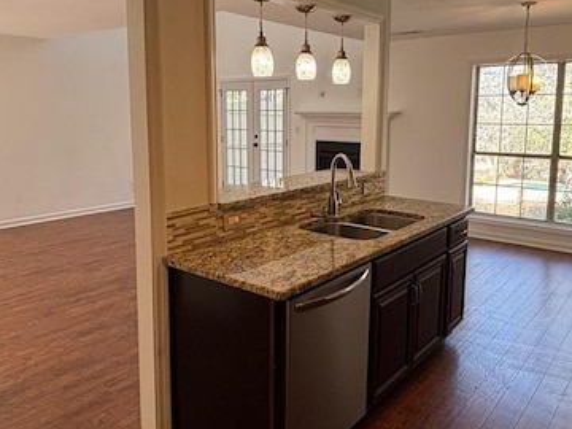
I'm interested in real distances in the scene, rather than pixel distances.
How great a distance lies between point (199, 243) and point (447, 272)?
1.63 metres

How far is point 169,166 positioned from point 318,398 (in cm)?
114

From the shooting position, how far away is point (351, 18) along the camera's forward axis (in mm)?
3277

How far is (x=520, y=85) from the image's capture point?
4.27 m

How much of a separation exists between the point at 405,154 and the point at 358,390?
4.46m

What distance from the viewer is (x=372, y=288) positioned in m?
2.38

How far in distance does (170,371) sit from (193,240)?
58 centimetres

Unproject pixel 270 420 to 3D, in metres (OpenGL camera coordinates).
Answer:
(-0.05, -0.76, -1.94)

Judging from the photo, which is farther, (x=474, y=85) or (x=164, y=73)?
(x=474, y=85)

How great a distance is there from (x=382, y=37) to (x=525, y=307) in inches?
92.6

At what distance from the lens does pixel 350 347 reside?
7.47 feet

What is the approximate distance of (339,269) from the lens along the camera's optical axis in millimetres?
2104

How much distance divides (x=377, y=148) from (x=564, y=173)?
299 centimetres

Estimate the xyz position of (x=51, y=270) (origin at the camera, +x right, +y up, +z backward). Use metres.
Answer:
(-2.19, -0.52, -4.80)

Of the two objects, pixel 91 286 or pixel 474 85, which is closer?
pixel 91 286

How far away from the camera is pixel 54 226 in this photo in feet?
21.5

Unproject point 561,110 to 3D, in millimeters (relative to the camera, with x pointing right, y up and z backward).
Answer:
(2999, 1137, -5376)

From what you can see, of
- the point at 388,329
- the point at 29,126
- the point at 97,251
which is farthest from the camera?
the point at 29,126

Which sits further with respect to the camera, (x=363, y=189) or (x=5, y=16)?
(x=5, y=16)

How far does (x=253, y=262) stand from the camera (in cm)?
215

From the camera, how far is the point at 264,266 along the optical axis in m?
2.10

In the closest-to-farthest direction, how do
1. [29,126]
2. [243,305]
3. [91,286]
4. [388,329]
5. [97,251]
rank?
[243,305]
[388,329]
[91,286]
[97,251]
[29,126]

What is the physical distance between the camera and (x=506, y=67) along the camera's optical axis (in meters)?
5.59
